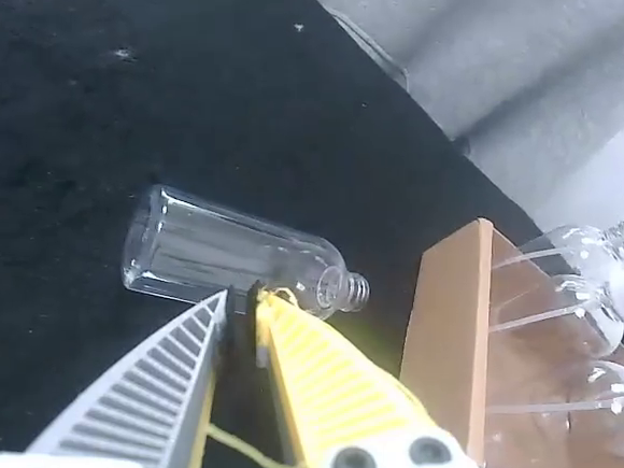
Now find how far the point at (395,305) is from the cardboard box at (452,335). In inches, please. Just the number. 1.9
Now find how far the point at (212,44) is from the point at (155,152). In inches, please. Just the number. 4.2
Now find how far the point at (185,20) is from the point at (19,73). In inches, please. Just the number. 4.8
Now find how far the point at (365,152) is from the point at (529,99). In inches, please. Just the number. 11.3
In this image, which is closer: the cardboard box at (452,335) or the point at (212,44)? cardboard box at (452,335)
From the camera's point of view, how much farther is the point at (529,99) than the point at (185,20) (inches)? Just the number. 9.3
